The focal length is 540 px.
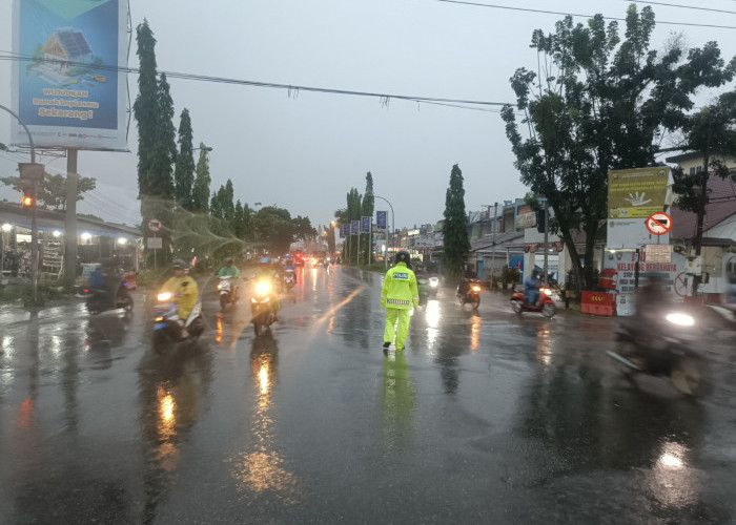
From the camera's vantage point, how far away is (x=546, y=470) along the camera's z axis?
449 cm

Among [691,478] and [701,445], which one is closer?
[691,478]

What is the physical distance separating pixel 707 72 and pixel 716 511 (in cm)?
2246

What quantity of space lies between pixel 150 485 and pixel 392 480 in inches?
72.5

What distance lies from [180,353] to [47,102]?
18610 mm

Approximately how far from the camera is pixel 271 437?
5.21 meters

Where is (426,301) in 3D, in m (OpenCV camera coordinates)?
(2.38, 1.61, 22.16)

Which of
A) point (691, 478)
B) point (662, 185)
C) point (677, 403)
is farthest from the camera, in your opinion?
point (662, 185)

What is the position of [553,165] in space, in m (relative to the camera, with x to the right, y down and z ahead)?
(8.03, -4.21, 23.47)

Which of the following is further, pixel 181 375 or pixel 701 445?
pixel 181 375

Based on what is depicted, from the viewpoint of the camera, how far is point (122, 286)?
1647 centimetres

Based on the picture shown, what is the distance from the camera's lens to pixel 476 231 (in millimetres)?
57594

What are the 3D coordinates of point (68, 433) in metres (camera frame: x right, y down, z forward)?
(-2.94, 1.68, 5.33)

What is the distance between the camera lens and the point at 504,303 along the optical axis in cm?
2241

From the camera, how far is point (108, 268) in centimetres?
1642

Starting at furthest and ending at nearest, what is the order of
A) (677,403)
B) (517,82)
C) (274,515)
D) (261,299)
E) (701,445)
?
(517,82), (261,299), (677,403), (701,445), (274,515)

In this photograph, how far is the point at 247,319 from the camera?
48.7 ft

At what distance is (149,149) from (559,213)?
2449 cm

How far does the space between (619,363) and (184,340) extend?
26.8 feet

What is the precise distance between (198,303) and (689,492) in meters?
9.09

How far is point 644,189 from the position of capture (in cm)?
1798

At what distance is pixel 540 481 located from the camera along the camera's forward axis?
4266 millimetres

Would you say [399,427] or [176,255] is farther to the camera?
[176,255]
